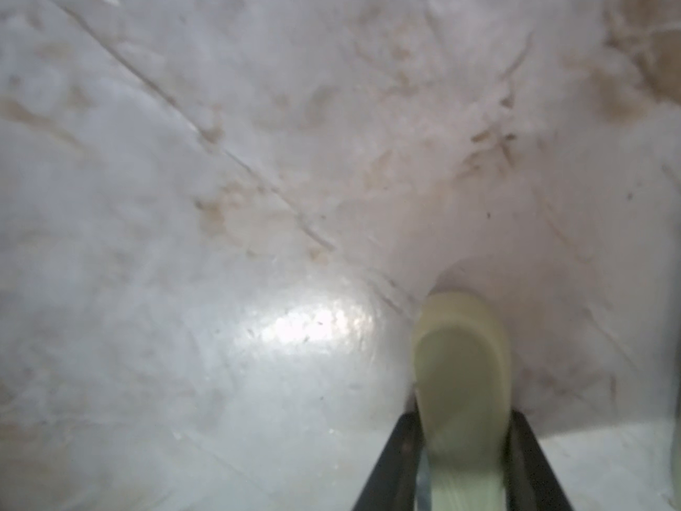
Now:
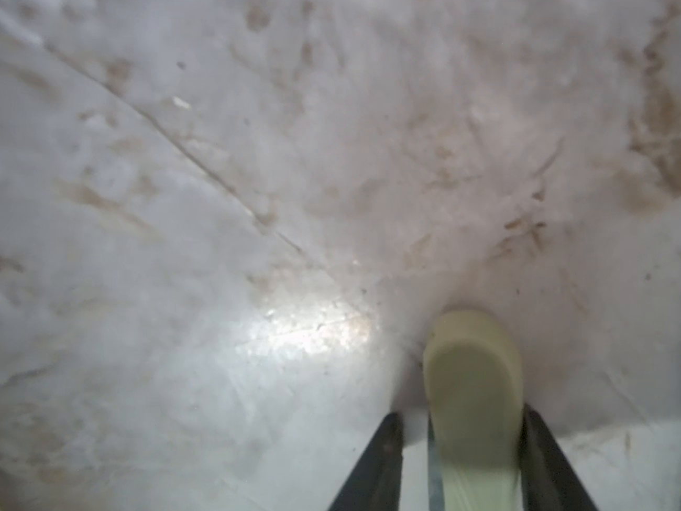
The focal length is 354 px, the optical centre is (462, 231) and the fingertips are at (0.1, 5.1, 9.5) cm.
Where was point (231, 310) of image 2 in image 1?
[181, 242]
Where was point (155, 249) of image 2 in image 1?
[94, 172]
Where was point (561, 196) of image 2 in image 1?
[532, 102]
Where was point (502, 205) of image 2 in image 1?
[468, 114]
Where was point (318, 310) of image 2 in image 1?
[274, 240]
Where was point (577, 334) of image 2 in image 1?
[554, 263]
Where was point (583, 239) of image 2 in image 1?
[558, 153]
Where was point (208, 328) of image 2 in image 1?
[157, 263]
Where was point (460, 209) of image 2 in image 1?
[422, 120]
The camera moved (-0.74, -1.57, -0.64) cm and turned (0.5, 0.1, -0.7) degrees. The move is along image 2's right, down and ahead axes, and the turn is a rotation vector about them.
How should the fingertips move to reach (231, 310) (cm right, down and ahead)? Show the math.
Same point in image 1: (181, 242)
Lens distortion: small
Without the rotation = (181, 242) rotated by (-0.5, -0.1, 0.7) degrees = (180, 242)
Shift in y = 242 - 310 = -68 px
Pixels from centre = 242 - 231 = 11 px
Depth = (focal length * move down - pixels from centre * move ahead) / shift = (354 * (-1.57) - 11 * (-0.64)) / (-68) = (-555.78 - (-7.04)) / (-68) = -548.74 / (-68) = 8.1 cm
Right of the camera = (x - centre x) * depth / focal length = (231 - 462) * 8.1 / 354 = -5.3 cm
Down from the camera = (y - centre y) * depth / focal length = (310 - 231) * 8.1 / 354 = 1.8 cm
From the fingertips = (right, down, depth) - fingertips = (-5.3, 1.8, 8.1) - (0.1, 5.1, 9.5) = (-5.4, -3.3, -1.4) cm
Is that point where the fingertips would close? no
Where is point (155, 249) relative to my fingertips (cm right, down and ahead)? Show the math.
Same point in image 1: (94, 172)
Lens distortion: small
Without the rotation = (94, 172) rotated by (-0.5, -0.1, 0.7) degrees = (94, 171)
Shift in y = 171 - 249 = -78 px
Pixels from centre = 171 - 231 = -60 px
Depth = (focal length * move down - pixels from centre * move ahead) / shift = (354 * (-1.57) - (-60) * (-0.64)) / (-78) = (-555.78 - 38.4) / (-78) = -594.18 / (-78) = 7.6 cm
Right of the camera = (x - centre x) * depth / focal length = (155 - 462) * 7.6 / 354 = -6.6 cm
Down from the camera = (y - centre y) * depth / focal length = (249 - 231) * 7.6 / 354 = 0.4 cm
From the fingertips = (right, down, depth) - fingertips = (-6.6, 0.4, 7.6) - (0.1, 5.1, 9.5) = (-6.7, -4.7, -1.9) cm
Is that point where the fingertips would close? no
